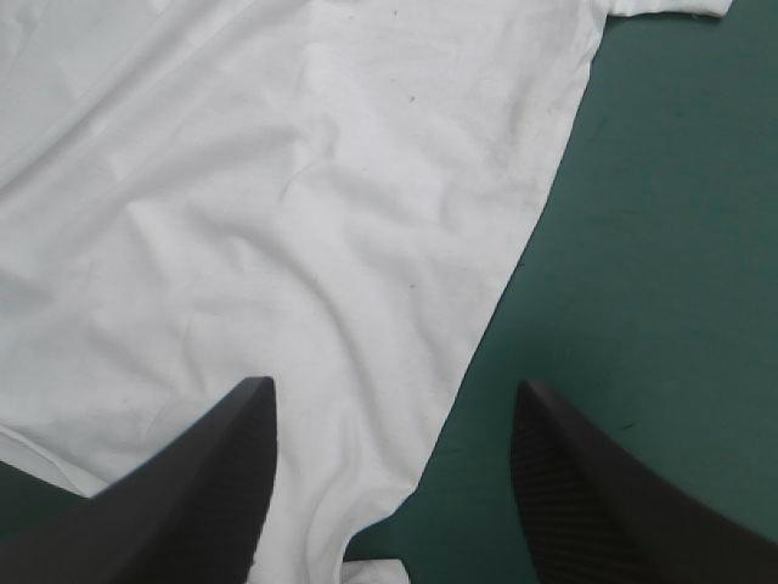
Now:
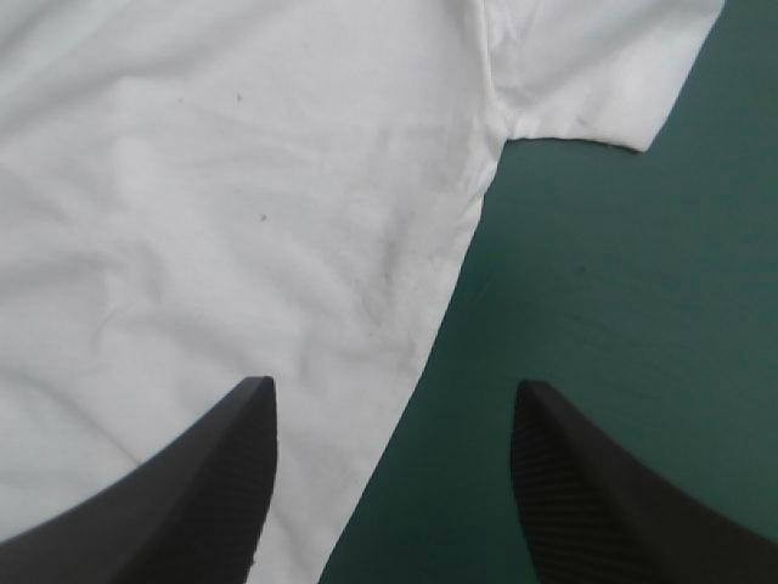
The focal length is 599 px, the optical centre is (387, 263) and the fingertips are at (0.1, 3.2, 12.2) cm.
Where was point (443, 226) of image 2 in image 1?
[559, 83]
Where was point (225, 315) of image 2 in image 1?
[383, 173]
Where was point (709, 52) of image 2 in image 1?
out of view
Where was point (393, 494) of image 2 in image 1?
[522, 309]
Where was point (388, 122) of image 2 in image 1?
[511, 15]
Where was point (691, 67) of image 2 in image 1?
out of view
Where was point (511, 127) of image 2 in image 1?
[611, 2]
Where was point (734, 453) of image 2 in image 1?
out of view
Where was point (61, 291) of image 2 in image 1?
[261, 157]
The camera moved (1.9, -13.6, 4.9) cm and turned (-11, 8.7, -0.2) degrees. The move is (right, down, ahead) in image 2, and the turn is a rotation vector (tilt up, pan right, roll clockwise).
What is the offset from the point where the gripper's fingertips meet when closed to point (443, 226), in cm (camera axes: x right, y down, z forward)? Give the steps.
Same point in image 1: (559, 83)
Lens distortion: small
Corrected for the turn = (559, 83) rotated by (11, -8.7, 0.2) degrees = (474, -43)
Shift in y = -43 - 226 = -269 px
Pixels from centre = -43 - 263 = -306 px
Depth = (focal length * move down - pixels from centre * move ahead) / shift = (599 * (-13.6) - (-306) * 4.9) / (-269) = (-8146.4 - (-1499.4)) / (-269) = -6647 / (-269) = 24.7 cm
Right of the camera = (x - centre x) * depth / focal length = (443 - 387) * 24.7 / 599 = 2.3 cm
Down from the camera = (y - centre y) * depth / focal length = (226 - 263) * 24.7 / 599 = -1.5 cm
From the fingertips = (right, down, depth) - fingertips = (2.3, -1.5, 24.7) - (0.1, 3.2, 12.2) = (2.2, -4.7, 12.5) cm
Is that point where the fingertips would close? no
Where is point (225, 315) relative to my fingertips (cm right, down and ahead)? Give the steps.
Same point in image 1: (383, 173)
Lens distortion: small
Corrected for the turn = (383, 173) rotated by (11, -8.7, 0.2) degrees = (289, 48)
Shift in y = 48 - 315 = -267 px
Pixels from centre = 48 - 263 = -215 px
Depth = (focal length * move down - pixels from centre * move ahead) / shift = (599 * (-13.6) - (-215) * 4.9) / (-267) = (-8146.4 - (-1053.5)) / (-267) = -7092.9 / (-267) = 26.6 cm
Right of the camera = (x - centre x) * depth / focal length = (225 - 387) * 26.6 / 599 = -7.2 cm
Down from the camera = (y - centre y) * depth / focal length = (315 - 263) * 26.6 / 599 = 2.3 cm
From the fingertips = (right, down, depth) - fingertips = (-7.2, 2.3, 26.6) - (0.1, 3.2, 12.2) = (-7.3, -0.9, 14.4) cm
Is that point where the fingertips would close? no
